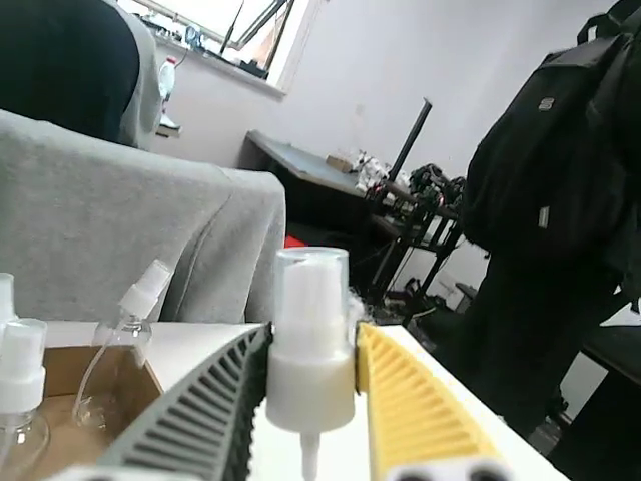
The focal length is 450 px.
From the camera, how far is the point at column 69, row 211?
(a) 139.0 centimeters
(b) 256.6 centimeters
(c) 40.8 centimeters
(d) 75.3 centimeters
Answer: (c) 40.8 centimeters
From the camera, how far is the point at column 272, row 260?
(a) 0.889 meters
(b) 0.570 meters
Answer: (b) 0.570 meters
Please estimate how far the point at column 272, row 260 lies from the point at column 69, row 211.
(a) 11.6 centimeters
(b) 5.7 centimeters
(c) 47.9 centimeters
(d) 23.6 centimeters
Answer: (d) 23.6 centimeters
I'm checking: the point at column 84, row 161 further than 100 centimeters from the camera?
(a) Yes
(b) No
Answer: (b) No
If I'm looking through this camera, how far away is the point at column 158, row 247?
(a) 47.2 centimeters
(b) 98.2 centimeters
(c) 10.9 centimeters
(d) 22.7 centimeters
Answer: (a) 47.2 centimeters
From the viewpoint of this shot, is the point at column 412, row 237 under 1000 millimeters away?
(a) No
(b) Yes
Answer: (a) No
